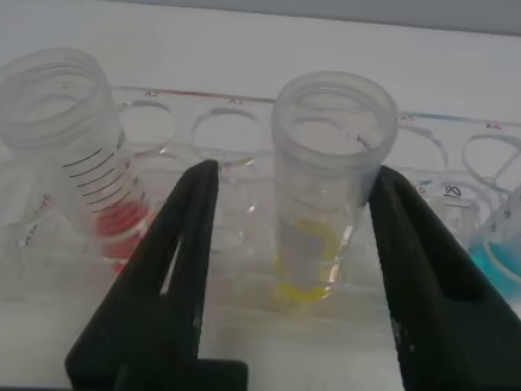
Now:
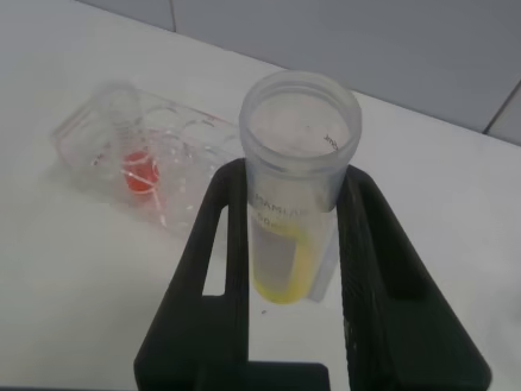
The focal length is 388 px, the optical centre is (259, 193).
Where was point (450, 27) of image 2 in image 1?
out of view
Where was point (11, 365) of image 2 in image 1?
out of view
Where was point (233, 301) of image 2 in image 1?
on the gripper
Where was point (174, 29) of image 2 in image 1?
out of view
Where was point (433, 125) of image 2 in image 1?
[487, 43]
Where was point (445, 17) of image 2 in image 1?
out of view
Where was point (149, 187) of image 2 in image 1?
hidden
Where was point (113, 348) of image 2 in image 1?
out of view
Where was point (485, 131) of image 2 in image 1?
out of view
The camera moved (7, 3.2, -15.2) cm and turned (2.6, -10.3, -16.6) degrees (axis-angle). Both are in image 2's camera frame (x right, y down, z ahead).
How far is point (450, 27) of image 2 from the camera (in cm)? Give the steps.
In image 1: out of view, so can't triangulate
Depth ≈ 35.8 cm
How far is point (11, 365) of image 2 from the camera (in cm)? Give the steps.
In image 1: out of view, so can't triangulate
Depth ≈ 26.9 cm
